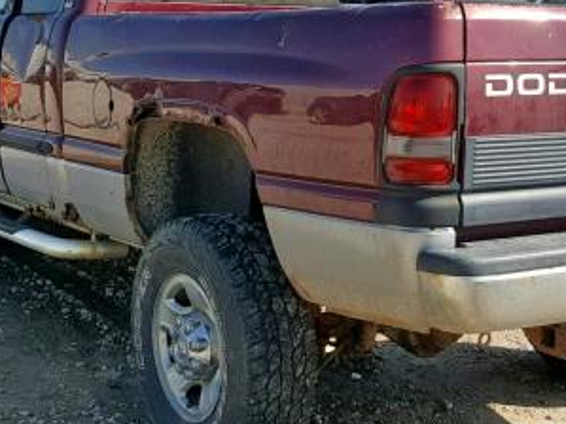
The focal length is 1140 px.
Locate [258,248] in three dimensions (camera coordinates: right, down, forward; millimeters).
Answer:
(-80, 121, 3769)

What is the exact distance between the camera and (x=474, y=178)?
313 cm

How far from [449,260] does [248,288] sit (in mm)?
834

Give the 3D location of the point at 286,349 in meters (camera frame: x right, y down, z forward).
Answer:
(0.01, 0.44, 3.67)

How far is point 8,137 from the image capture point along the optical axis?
5376 mm

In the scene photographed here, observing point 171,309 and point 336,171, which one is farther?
point 171,309

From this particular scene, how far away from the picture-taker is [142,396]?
4330 millimetres

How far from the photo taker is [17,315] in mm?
5873

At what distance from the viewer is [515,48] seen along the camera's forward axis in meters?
3.13

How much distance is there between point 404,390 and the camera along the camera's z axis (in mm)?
4803

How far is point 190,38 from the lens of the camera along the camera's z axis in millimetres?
3929

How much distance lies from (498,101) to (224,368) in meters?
1.31

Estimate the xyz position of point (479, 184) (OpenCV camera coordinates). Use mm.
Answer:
(543, -76, 3139)

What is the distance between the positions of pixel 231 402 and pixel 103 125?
4.38 feet

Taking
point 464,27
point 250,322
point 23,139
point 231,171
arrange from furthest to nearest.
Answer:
point 23,139 > point 231,171 > point 250,322 > point 464,27

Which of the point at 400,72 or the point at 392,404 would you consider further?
the point at 392,404

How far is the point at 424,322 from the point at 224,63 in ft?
3.72

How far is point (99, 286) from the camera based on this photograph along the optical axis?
249 inches

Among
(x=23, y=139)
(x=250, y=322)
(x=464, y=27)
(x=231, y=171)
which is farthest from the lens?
(x=23, y=139)

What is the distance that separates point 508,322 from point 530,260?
18cm

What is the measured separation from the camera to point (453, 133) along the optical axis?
3080 mm

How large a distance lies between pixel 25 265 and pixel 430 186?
4185 mm
